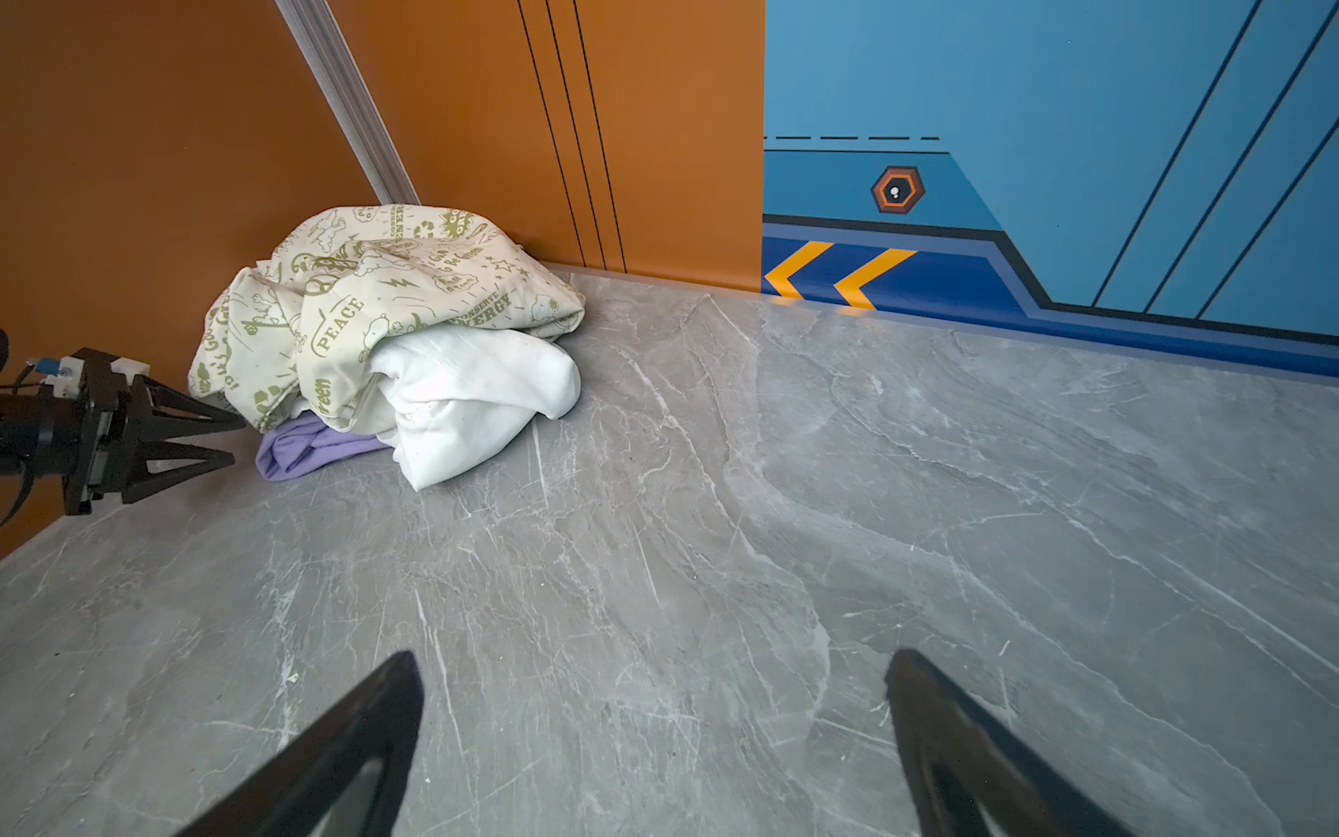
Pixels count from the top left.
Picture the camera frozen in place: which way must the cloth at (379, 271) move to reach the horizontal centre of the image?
right

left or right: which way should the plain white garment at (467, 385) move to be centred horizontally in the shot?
right

